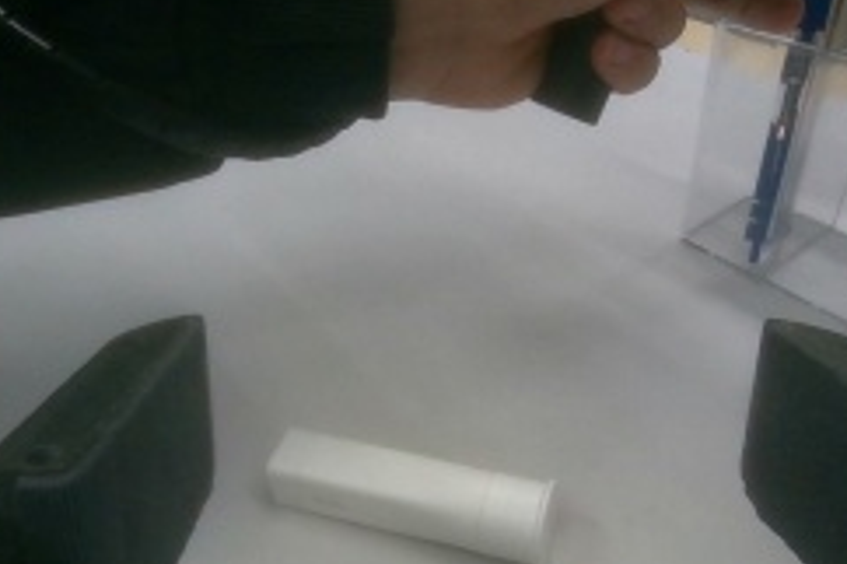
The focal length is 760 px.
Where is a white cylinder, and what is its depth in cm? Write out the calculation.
Location: (414, 495)
Endpoints: (268, 468), (552, 527)
Apparent span = sqrt((552 - 268)^2 + (527 - 468)^2) = 290 px
Actual span: about 8.9 cm
Depth = focal length * actual span / apparent span = 760 * 8.9 / 290 = 23.3 cm
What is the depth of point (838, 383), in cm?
8.3
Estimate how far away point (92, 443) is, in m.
0.068
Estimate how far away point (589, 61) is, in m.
0.237
